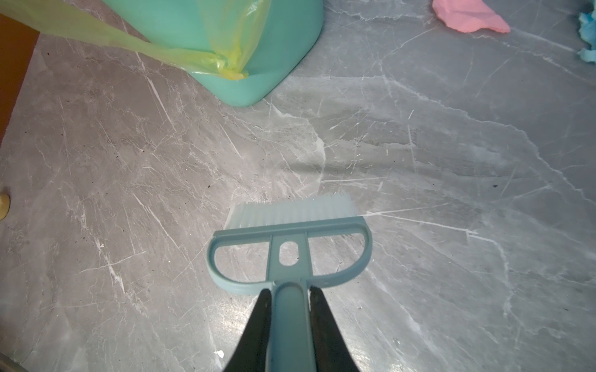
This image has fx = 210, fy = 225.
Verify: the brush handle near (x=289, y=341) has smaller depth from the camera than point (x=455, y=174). yes
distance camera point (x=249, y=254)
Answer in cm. 25.9 cm
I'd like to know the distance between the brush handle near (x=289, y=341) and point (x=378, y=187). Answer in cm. 19.6 cm
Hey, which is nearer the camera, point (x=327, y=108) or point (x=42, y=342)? point (x=327, y=108)
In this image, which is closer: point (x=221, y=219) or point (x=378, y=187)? point (x=378, y=187)
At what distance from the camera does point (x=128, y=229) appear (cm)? 32.2 cm
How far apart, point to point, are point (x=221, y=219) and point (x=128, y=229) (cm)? 16.4 cm
